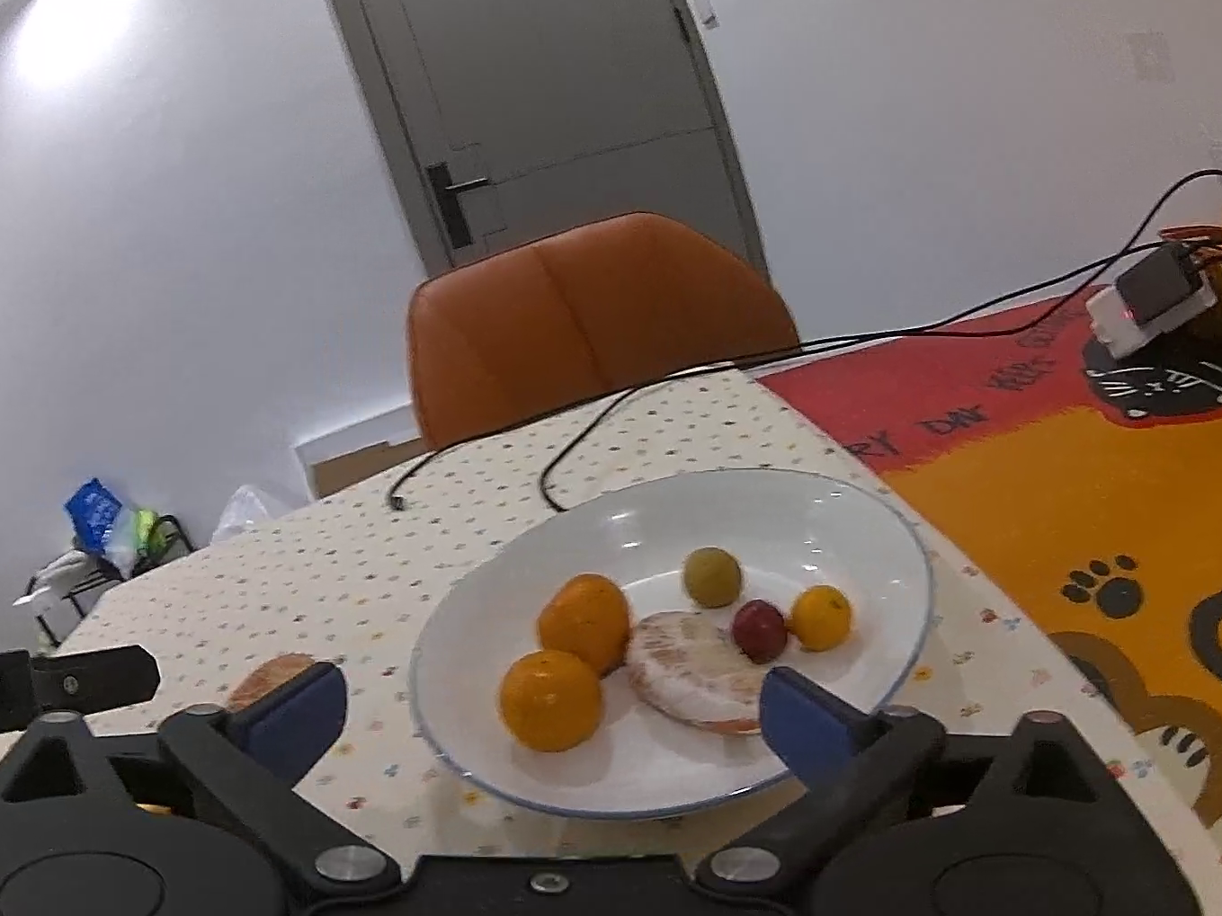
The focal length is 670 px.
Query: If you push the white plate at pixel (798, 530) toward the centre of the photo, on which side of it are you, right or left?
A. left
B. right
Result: B
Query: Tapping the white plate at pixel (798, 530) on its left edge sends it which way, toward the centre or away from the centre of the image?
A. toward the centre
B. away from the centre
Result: B
